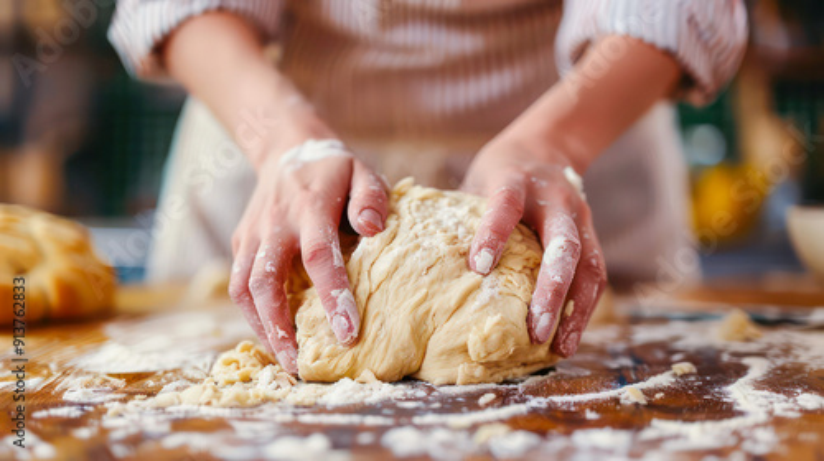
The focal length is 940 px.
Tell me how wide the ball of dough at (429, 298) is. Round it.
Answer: 7 in
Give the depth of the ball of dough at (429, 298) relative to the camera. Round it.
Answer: 26 in
